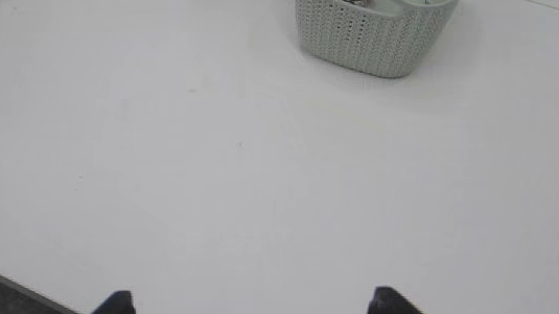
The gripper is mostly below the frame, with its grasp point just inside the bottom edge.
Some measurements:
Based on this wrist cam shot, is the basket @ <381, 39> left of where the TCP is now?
nope
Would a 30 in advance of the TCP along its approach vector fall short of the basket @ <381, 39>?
nope
